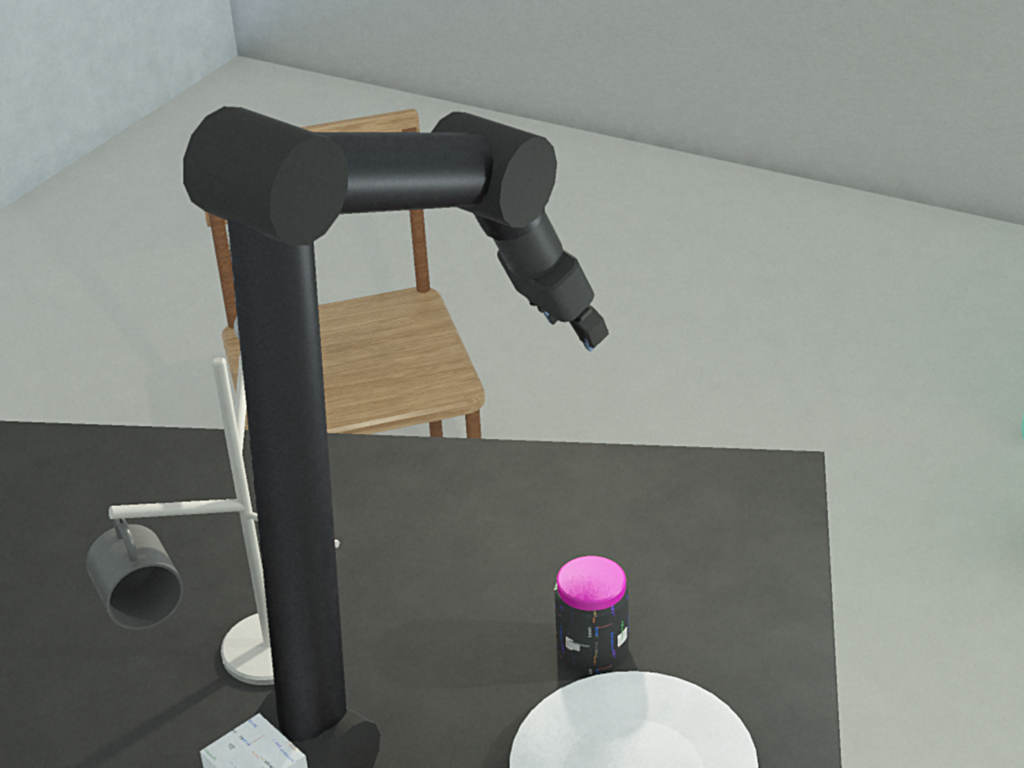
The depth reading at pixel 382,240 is 4.4 m.
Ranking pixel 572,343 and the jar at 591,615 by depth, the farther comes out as pixel 572,343.
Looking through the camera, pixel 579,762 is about 1.8 m away.
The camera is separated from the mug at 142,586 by 1.8 m.
